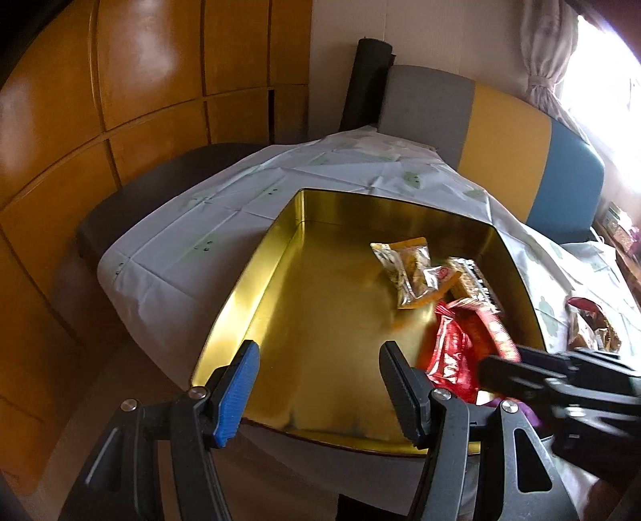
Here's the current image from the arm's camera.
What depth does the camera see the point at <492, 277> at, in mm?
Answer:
It's about 260 millimetres away.
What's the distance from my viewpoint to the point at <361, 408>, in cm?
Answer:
Approximately 16.8 centimetres.
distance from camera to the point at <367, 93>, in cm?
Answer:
The depth is 86.6 centimetres.
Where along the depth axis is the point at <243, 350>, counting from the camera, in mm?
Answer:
I'd estimate 105 millimetres.
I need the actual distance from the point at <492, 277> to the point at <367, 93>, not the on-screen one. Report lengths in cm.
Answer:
~103.7 centimetres
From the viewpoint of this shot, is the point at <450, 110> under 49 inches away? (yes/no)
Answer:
Yes.
